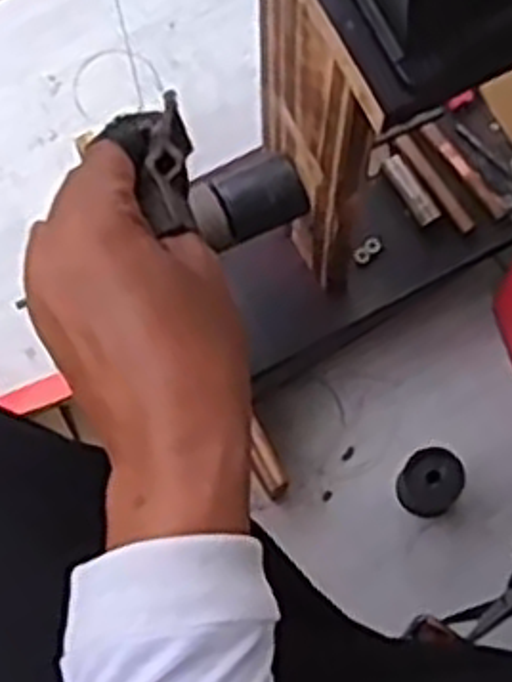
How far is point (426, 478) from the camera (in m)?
0.820
